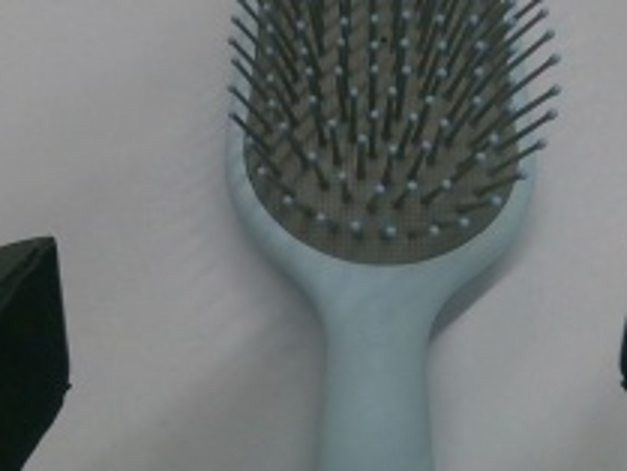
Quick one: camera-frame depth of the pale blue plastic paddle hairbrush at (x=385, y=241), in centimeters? about 13.5 cm
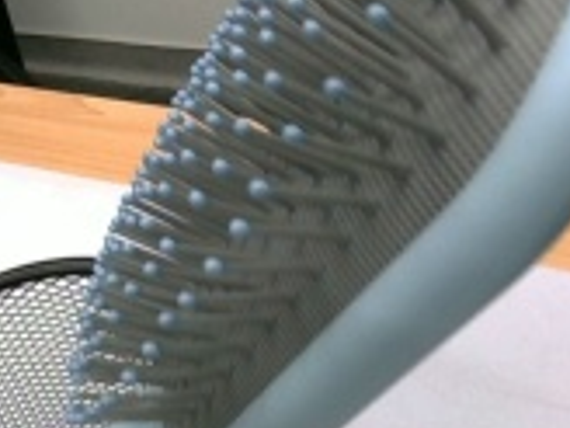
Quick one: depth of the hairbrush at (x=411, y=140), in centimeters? about 8.8 cm
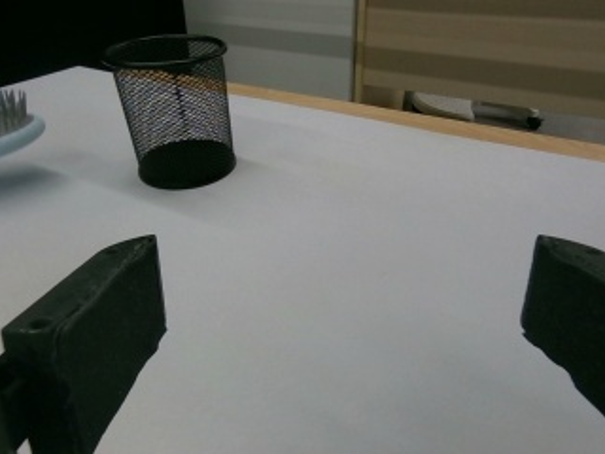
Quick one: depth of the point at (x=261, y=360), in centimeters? about 19.4 cm
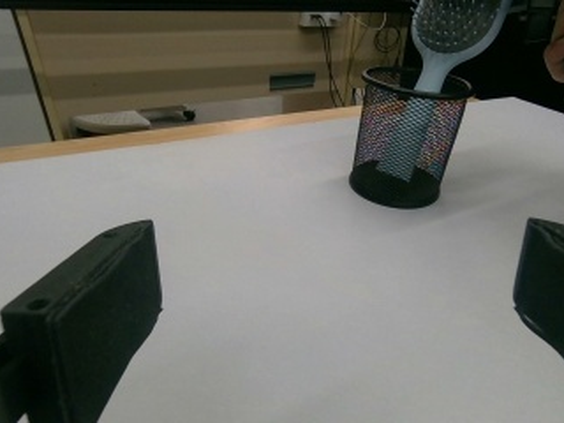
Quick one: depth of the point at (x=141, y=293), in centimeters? about 8.3 cm
